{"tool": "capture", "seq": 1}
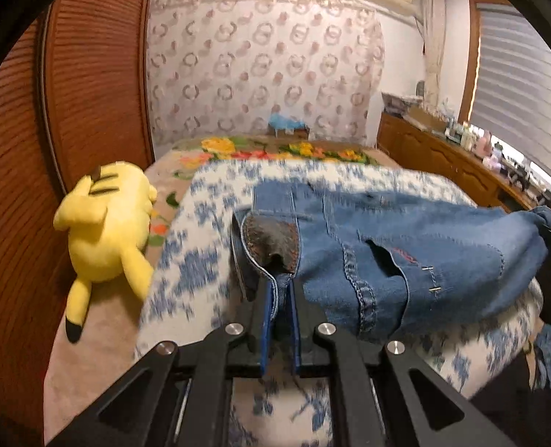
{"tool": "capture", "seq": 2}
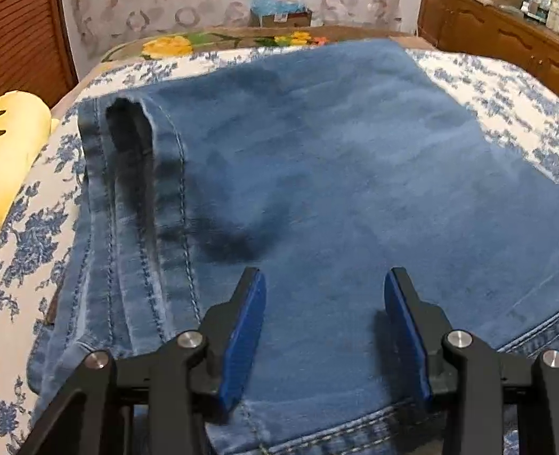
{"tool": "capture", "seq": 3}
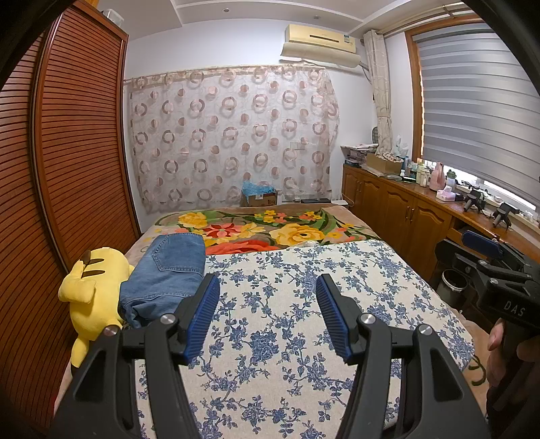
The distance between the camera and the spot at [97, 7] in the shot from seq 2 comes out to 150 cm.
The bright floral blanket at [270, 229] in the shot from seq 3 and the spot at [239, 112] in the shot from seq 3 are 135 cm apart.
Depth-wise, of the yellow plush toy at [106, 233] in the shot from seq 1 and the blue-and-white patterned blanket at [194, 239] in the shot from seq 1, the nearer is the blue-and-white patterned blanket.
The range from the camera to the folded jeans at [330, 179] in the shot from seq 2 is 18 cm.
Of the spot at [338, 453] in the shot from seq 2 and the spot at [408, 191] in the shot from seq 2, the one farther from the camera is the spot at [408, 191] in the shot from seq 2.
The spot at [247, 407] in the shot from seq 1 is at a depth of 13 cm.
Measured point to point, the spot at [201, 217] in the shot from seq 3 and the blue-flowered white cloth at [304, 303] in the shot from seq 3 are 118 cm apart.
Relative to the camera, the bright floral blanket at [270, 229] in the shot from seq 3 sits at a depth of 130 cm.
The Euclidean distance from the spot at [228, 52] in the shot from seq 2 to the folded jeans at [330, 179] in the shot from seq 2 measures 31 cm.
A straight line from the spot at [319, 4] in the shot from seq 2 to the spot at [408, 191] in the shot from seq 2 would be 211 cm long.
